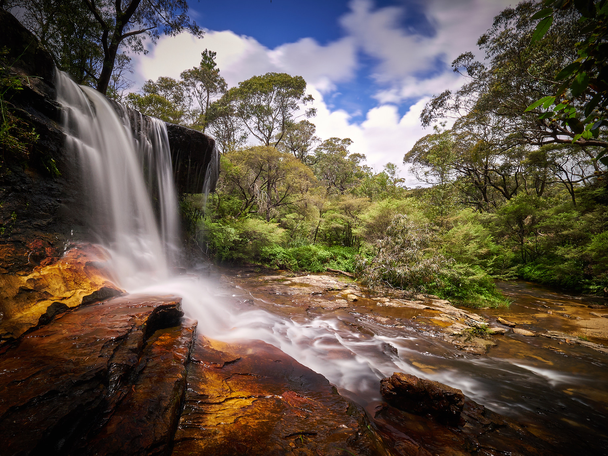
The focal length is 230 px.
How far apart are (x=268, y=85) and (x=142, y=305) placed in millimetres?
20985

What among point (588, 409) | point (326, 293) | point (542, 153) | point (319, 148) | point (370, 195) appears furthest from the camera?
point (319, 148)

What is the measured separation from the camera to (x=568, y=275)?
1072 centimetres

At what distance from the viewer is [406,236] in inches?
365

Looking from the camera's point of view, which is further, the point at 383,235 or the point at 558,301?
the point at 383,235

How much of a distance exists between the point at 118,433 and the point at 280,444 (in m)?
1.18

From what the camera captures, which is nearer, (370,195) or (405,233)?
(405,233)

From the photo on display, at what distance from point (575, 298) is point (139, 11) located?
20.2 meters

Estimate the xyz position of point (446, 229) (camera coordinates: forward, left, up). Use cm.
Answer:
(1414, -841, -6)

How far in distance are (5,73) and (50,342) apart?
15.7ft

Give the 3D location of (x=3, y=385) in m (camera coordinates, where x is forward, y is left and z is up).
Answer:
(1.60, 2.11, -1.10)

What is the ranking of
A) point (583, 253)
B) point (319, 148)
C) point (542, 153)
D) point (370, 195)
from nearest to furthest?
1. point (583, 253)
2. point (542, 153)
3. point (370, 195)
4. point (319, 148)

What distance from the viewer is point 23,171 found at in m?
4.05

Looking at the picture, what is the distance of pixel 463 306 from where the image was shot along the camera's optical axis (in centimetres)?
787

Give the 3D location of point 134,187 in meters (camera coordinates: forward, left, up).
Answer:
(7.24, 5.35, 1.27)

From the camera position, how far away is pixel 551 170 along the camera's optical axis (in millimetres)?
15911

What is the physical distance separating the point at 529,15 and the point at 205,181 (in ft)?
46.6

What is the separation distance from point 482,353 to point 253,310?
4958 mm

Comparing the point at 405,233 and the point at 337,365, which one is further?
the point at 405,233

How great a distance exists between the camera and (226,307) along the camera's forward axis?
232 inches

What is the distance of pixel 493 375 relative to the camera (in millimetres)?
3949

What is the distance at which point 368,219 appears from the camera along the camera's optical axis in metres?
13.2

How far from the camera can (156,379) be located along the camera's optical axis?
2.15 metres
